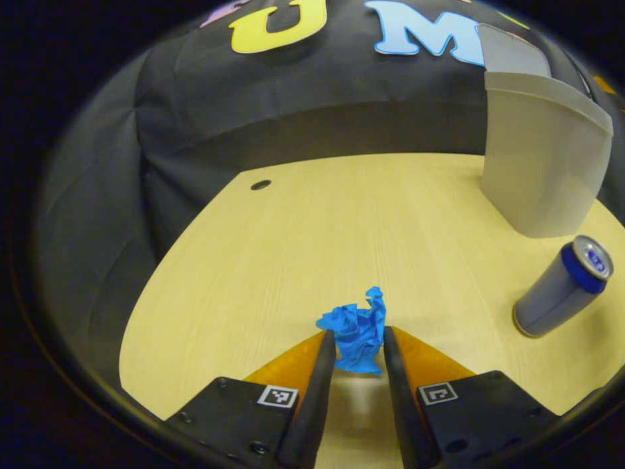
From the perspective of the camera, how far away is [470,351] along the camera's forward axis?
0.127m

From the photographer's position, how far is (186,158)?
657 mm

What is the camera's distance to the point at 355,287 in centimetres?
22.5

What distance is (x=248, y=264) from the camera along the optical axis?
0.966ft

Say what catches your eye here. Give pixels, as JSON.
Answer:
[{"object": "gray bin", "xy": [539, 168]}]

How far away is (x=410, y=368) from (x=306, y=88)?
642 mm

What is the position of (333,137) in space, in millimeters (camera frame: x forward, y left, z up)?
(543, -47, 307)

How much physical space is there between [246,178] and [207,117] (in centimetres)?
28.9

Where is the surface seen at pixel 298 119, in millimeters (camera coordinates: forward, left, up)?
(521, 56, 361)

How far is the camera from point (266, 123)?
1.772 feet

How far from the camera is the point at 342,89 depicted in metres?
0.436

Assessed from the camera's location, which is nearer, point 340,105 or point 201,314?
point 201,314

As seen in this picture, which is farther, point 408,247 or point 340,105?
point 340,105

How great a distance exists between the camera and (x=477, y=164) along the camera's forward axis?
1.406 feet

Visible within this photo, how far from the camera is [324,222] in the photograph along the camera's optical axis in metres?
0.335

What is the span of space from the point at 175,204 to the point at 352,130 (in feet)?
2.605

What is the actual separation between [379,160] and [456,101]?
0.284 m

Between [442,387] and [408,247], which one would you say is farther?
[408,247]
